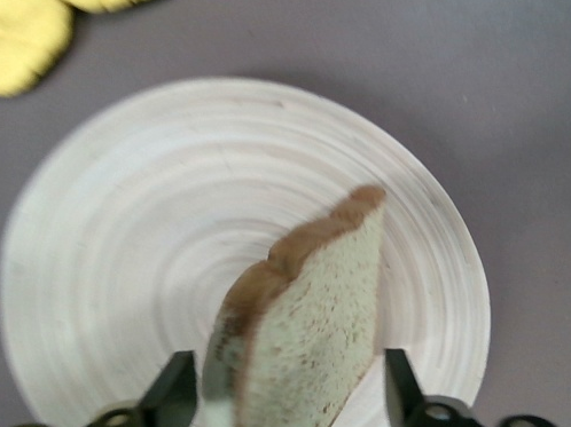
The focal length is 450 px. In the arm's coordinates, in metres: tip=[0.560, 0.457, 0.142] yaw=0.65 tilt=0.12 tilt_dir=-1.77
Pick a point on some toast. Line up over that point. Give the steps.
Toast: at (299, 341)
Spot straight below the gripper: (290, 366)
Error right in the picture ≈ 0.005 m
Error up in the picture ≈ 0.013 m
Picture right, in the arm's axes = (cos(yaw), sin(yaw)) = (cos(0.65), sin(0.65)) = (0.796, 0.605)
Picture up, in the arm's axes = (-sin(yaw), cos(yaw)) = (-0.605, 0.796)
Move = error right × picture right + error up × picture up = 0.005 × (0.796, 0.605) + 0.013 × (-0.605, 0.796) = (-0.004, 0.013) m
New position = tip + move = (0.560, 0.457) + (-0.004, 0.013) = (0.556, 0.470) m
Length of the move = √((-0.004)² + 0.013²) = 0.014 m
Already lined up (within 0.02 m)? 0.014 < 0.02, so yes
